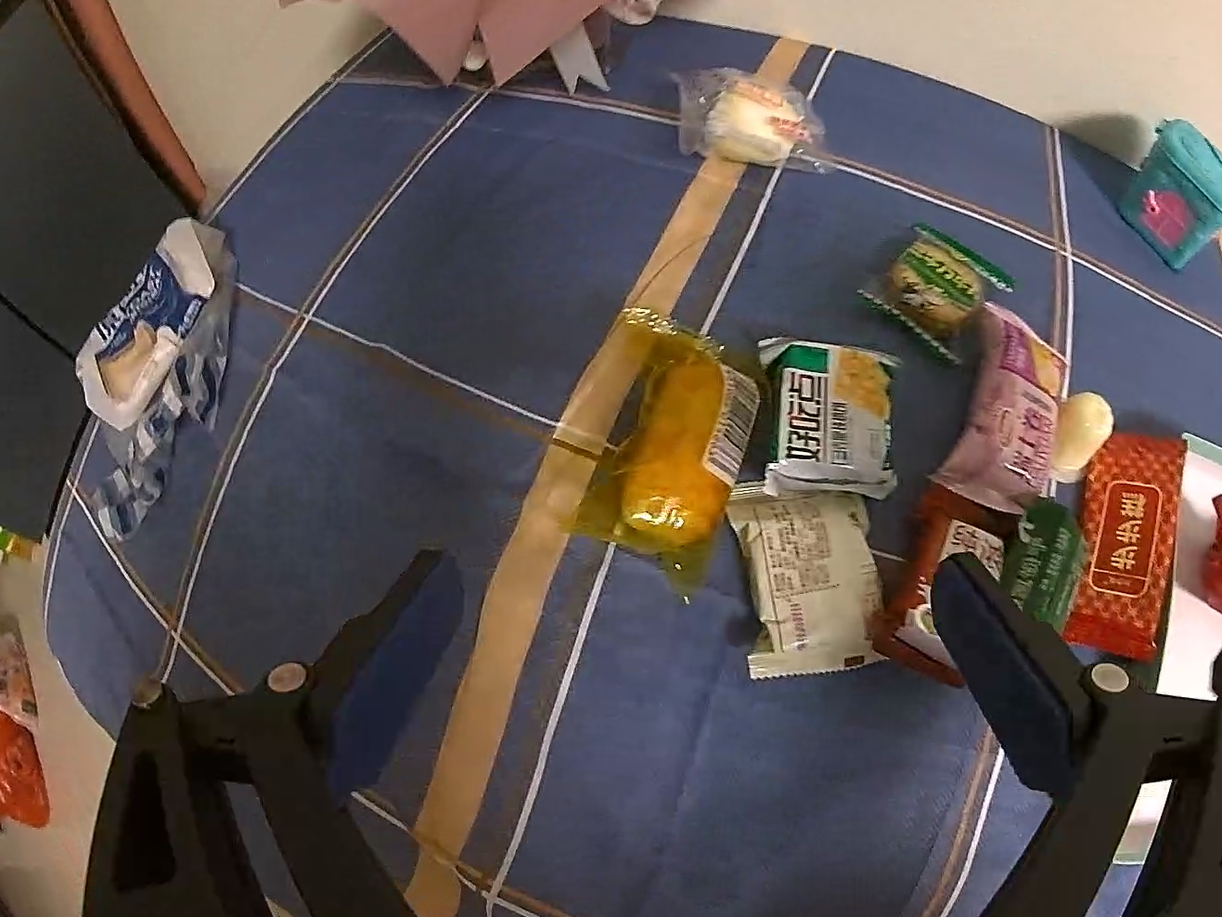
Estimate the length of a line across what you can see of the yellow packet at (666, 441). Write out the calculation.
Actual size ≈ 9.2 cm
Edges: (636, 551), (697, 334)
Size in the image = √((697 − 636)² + (551 − 334)²) = 225 px
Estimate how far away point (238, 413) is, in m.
0.26
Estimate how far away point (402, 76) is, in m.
0.40
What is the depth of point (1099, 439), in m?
0.23
